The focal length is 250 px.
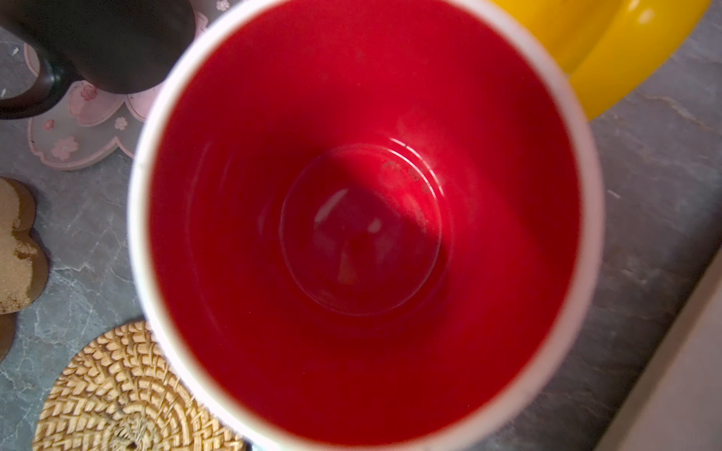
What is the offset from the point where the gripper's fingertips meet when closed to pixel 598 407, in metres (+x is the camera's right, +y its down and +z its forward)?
(0.110, 0.029, 0.020)

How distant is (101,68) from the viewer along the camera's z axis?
0.139 m

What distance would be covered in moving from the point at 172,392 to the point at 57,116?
0.176 meters

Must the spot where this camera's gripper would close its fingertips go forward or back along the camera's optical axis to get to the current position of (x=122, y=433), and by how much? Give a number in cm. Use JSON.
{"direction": "forward", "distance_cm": 2.8}

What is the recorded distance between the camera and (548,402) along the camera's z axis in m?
0.116

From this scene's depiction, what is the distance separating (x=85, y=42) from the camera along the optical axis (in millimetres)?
125

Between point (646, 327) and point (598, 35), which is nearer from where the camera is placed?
point (598, 35)

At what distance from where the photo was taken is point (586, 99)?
0.067 metres

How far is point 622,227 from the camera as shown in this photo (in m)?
0.126

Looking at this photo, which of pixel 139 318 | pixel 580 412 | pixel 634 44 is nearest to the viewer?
pixel 634 44

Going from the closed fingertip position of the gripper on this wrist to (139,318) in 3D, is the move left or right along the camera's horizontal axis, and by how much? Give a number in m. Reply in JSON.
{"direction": "left", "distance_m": 0.116}

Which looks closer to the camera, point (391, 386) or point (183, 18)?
point (391, 386)

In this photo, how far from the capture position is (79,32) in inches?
4.73

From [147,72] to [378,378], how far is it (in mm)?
195

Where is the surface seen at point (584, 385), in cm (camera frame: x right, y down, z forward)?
(10.4, 7.1, 11.6)

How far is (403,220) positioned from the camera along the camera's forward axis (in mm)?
115

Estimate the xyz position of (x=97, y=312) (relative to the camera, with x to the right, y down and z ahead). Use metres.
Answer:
(-0.142, 0.048, 0.138)

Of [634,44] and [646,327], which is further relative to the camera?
[646,327]

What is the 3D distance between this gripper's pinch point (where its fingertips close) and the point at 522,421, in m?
0.087

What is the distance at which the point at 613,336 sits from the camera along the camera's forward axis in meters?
0.118

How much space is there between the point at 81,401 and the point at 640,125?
0.316 meters

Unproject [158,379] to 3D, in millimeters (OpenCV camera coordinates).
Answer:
(-100, 76, 127)

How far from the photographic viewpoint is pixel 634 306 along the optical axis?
120 mm

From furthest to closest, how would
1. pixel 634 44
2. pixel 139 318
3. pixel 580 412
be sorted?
1. pixel 139 318
2. pixel 580 412
3. pixel 634 44

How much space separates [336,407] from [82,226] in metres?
0.185

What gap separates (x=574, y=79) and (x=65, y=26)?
0.665 feet

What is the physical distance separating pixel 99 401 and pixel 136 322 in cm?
3.7
